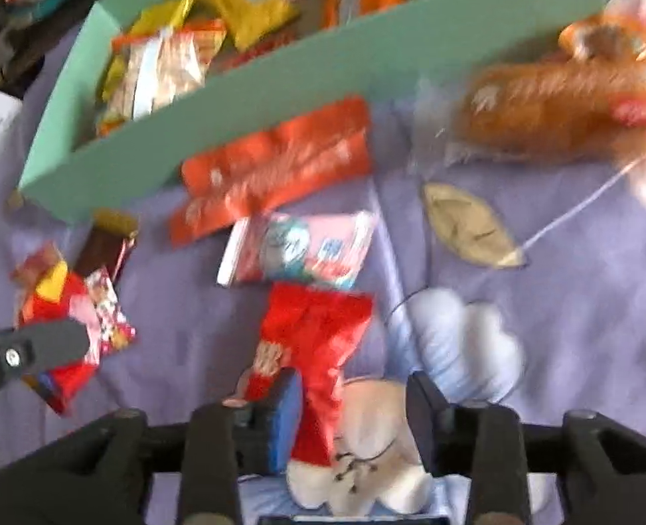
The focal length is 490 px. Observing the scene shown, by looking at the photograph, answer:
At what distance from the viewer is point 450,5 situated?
207 mm

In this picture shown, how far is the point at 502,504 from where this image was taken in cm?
5.9

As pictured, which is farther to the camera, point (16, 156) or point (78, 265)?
point (16, 156)

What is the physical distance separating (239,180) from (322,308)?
9.5 cm

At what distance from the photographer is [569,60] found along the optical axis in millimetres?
213

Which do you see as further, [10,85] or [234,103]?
[10,85]

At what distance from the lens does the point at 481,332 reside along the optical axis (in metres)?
0.188

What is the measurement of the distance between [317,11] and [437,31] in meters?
0.137

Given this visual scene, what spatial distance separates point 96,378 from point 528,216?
0.249 meters

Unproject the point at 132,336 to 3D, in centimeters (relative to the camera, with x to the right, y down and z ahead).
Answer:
(-11.0, 4.2, 26.6)

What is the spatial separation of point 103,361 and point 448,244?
20.5 centimetres

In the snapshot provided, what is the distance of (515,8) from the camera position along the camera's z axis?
0.678ft

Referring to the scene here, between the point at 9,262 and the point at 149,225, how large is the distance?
17.6cm

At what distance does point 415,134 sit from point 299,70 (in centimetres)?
6.9

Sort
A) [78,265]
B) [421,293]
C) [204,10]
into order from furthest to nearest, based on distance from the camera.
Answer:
[204,10] → [78,265] → [421,293]

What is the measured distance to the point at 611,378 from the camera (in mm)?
157

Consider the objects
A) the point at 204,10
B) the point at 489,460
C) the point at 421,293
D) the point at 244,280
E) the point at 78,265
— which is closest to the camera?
the point at 489,460

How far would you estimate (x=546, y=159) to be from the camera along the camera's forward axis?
0.199 metres

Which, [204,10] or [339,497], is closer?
[339,497]

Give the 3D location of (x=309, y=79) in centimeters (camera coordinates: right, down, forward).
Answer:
(-0.8, -9.6, 24.6)

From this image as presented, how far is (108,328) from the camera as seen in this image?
0.264m

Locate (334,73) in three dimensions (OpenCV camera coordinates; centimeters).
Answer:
(0.5, -9.9, 24.4)

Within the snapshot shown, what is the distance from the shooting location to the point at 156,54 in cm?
29.3
